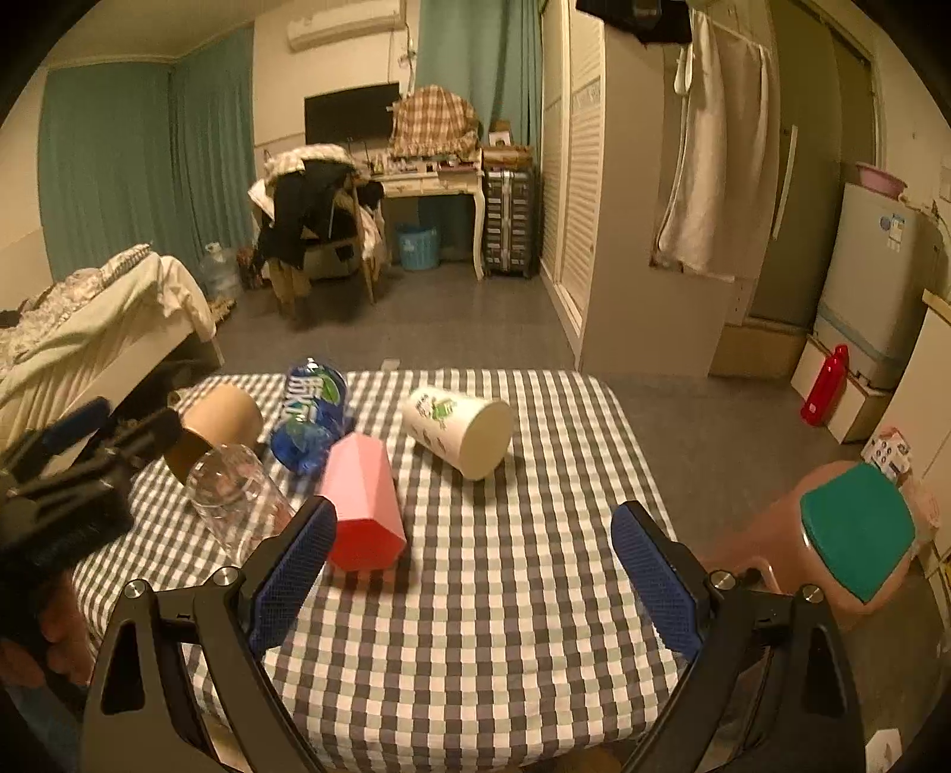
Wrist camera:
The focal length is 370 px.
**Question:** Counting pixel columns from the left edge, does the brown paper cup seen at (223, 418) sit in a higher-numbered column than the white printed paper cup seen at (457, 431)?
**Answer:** No.

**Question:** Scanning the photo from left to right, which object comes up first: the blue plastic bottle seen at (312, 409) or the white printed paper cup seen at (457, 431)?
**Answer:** The blue plastic bottle.

